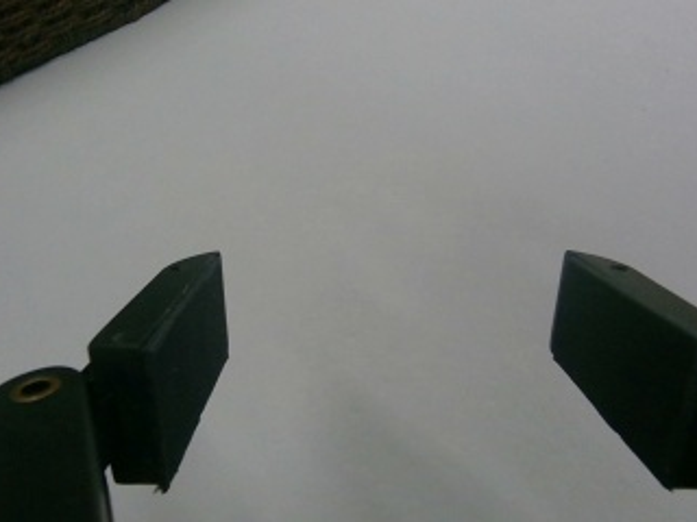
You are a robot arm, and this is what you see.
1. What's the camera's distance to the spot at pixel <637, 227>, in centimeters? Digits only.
21.3
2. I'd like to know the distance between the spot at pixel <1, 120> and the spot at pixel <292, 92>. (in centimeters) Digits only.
19.4
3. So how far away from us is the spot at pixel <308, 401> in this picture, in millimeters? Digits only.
183
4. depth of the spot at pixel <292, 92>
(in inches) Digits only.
11.5
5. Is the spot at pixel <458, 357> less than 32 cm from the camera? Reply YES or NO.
YES.
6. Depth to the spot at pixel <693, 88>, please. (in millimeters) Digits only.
259
